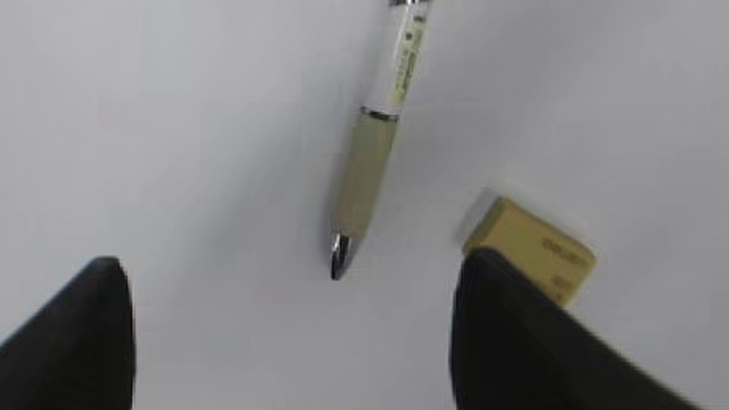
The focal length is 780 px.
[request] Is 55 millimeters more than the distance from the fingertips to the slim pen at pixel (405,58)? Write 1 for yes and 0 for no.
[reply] 0
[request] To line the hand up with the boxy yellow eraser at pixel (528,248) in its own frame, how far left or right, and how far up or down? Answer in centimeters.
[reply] Right: 6.8 centimeters, down: 4.6 centimeters.
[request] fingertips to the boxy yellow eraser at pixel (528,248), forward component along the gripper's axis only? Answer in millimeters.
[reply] 93 millimeters.
